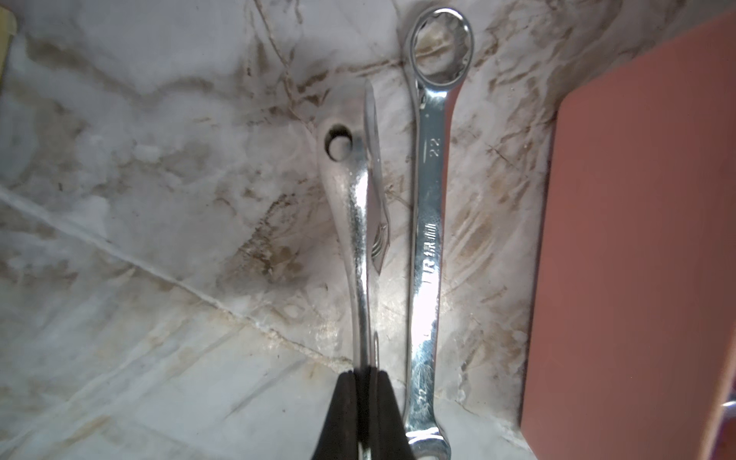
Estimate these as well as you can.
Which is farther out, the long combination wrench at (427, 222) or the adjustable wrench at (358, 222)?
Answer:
long combination wrench
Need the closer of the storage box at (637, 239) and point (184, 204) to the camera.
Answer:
storage box at (637, 239)
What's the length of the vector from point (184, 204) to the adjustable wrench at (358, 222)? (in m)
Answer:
0.095
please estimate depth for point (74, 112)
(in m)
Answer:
0.108
